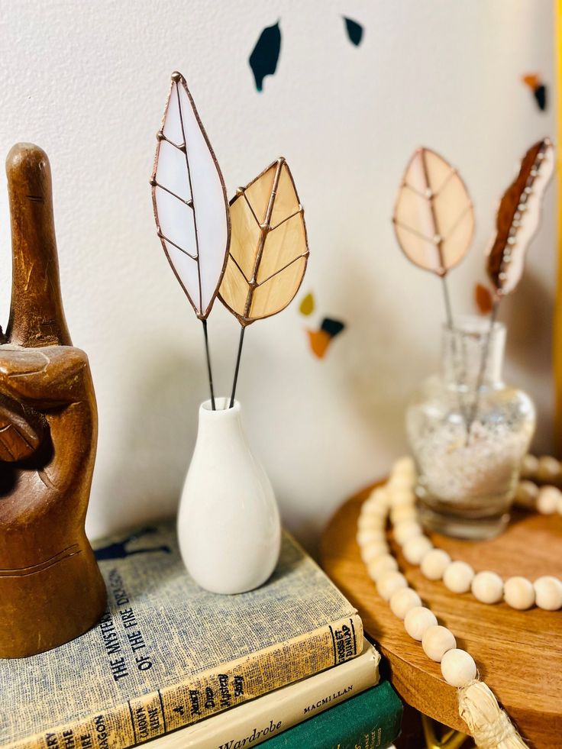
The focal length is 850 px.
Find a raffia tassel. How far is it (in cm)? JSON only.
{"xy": [487, 718], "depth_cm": 42.3}
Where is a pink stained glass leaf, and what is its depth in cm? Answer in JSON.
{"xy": [189, 201], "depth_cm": 42.7}
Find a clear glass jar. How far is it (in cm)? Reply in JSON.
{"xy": [469, 434], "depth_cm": 54.5}
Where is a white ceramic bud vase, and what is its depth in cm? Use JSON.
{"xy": [227, 508], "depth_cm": 47.1}
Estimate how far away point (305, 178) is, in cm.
54.8
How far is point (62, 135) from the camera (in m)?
0.476
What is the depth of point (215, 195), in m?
0.424
